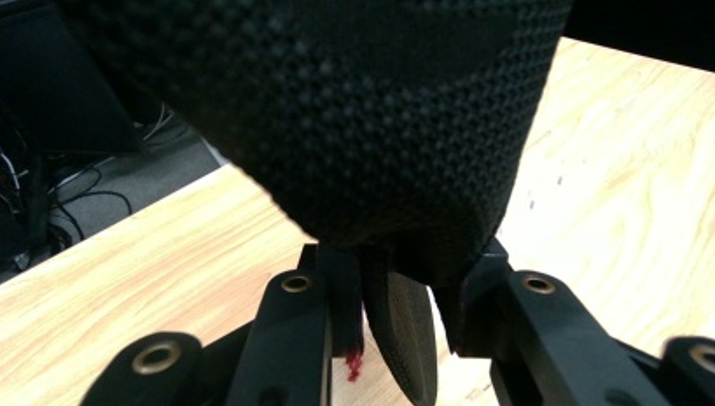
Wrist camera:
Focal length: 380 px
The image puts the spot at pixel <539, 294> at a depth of 7.1 cm.
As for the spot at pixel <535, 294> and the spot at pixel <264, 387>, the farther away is the spot at pixel <535, 294>.
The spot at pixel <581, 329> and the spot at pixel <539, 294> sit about 1.0 cm from each other.
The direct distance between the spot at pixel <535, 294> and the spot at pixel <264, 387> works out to 5.1 cm.
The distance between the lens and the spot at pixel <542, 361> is 5.9 cm.
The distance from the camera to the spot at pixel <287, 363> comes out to 5.5 cm.
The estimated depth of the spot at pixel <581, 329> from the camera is 6.2 cm.
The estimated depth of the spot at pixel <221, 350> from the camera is 6.6 cm.
